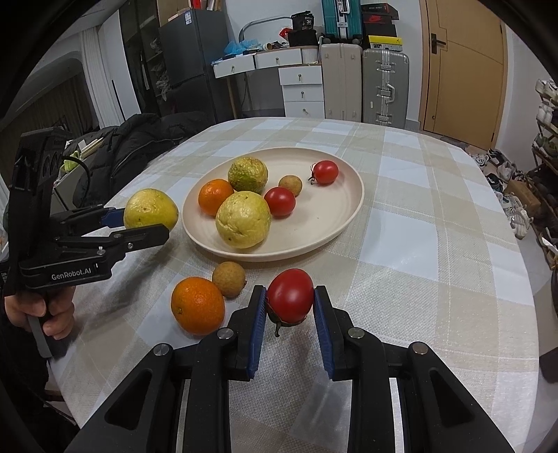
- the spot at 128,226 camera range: 0.158 metres.
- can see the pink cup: No.
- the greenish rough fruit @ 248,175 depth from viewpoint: 0.221 metres.
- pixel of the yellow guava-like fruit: 243,219
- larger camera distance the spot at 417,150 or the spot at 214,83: The spot at 214,83.
